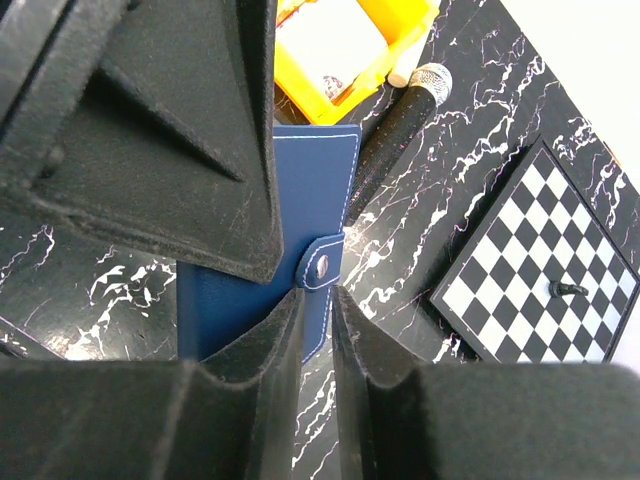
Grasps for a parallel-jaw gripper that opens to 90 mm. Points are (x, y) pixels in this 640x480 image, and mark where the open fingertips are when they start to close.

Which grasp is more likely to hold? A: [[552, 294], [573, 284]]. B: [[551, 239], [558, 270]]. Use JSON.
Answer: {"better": "A", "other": "misses"}

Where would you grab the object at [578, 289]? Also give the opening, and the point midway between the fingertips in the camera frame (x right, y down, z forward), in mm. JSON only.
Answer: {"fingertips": [[561, 274], [566, 305]], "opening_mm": 42, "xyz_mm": [328, 62, 525]}

